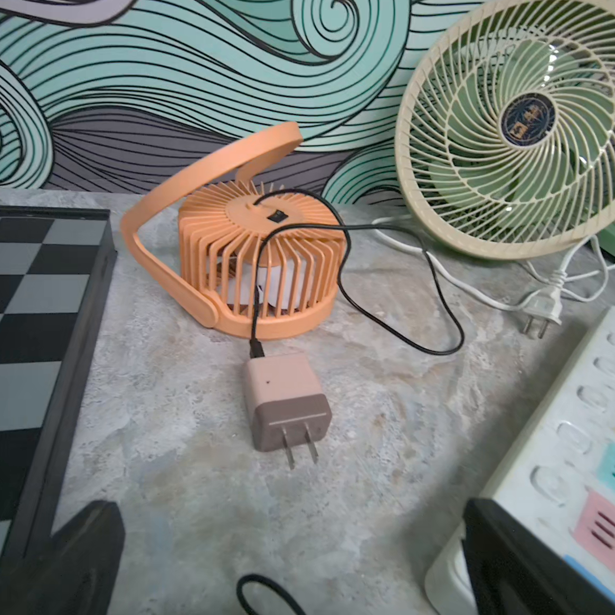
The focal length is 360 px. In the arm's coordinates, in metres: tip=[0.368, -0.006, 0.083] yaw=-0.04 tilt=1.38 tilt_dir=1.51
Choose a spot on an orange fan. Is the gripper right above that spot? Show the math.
Orange fan: at (226, 213)
Going straight down, the gripper lands at: (270, 608)
Offset right in the picture: about -0.047 m
Offset up in the picture: about 0.198 m
Picture right, in the arm's axes = (cos(yaw), sin(yaw)) = (cos(-0.04), sin(-0.04)) = (0.999, -0.040)
Picture up, in the arm's axes = (-sin(yaw), cos(yaw)) = (0.040, 0.999)
Move = offset right * picture right + offset up * picture up = -0.047 * (0.999, -0.040) + 0.198 * (0.040, 0.999) = (-0.039, 0.200) m
Goal = tip + move = (0.368, -0.006) + (-0.039, 0.200) = (0.329, 0.194) m
Distance to move = sqrt((-0.039)^2 + 0.200^2) = 0.204 m
Lined up (within 0.02 m)? 0.204 >= 0.02, so no
